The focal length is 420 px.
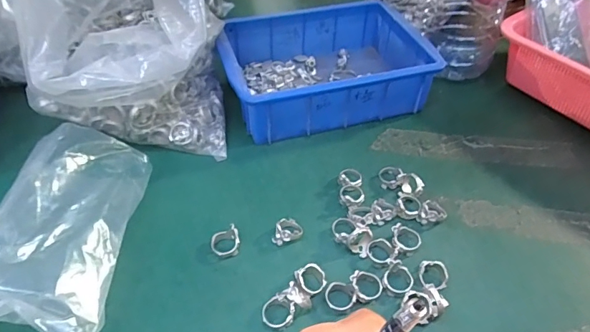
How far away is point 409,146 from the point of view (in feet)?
1.576

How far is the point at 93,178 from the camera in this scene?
14.29 inches

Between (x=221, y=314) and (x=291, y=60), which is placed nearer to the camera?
(x=221, y=314)

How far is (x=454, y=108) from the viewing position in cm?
53.8

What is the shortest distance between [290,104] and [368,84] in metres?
0.090

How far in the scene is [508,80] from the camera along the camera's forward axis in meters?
0.549

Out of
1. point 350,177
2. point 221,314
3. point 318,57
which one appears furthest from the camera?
point 318,57

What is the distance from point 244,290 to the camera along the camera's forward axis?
13.90 inches

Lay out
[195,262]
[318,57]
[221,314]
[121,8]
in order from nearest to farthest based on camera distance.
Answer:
1. [221,314]
2. [195,262]
3. [121,8]
4. [318,57]

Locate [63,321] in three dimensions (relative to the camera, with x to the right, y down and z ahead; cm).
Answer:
(-16.2, 10.9, 29.6)

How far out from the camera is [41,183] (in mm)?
339

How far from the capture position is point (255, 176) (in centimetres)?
44.8

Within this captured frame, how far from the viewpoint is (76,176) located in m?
0.357

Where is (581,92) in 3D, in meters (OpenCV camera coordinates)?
(0.327, -0.083, 0.468)

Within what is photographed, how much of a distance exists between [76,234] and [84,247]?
11 mm

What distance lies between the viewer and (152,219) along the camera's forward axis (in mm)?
405

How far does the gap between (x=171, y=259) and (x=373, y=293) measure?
0.180m

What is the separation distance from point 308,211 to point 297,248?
1.78 inches

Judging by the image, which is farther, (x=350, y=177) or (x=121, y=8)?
(x=121, y=8)

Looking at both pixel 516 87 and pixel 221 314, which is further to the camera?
pixel 516 87

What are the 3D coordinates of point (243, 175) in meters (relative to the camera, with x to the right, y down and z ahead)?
(-0.055, 0.010, 0.450)

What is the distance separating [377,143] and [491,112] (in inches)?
6.85

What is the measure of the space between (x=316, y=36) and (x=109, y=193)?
355 millimetres
